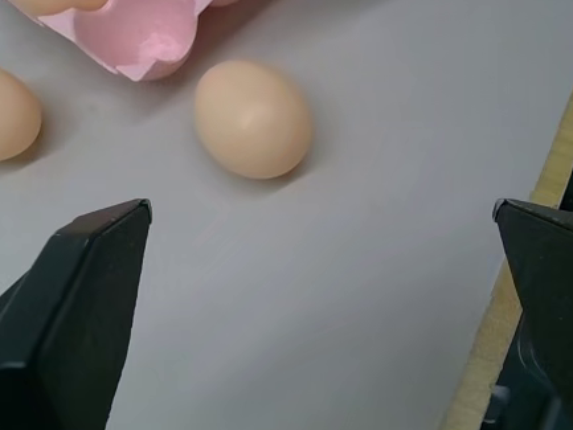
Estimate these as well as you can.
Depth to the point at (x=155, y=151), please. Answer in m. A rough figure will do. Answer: ~0.21 metres
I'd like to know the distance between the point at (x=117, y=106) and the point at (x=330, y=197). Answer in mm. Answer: ~99 millimetres
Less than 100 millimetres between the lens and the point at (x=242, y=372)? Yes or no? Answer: no
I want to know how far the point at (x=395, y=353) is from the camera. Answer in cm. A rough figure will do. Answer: ~17 centimetres
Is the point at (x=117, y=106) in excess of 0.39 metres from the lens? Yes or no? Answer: no
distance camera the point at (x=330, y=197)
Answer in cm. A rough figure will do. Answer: ~19 centimetres
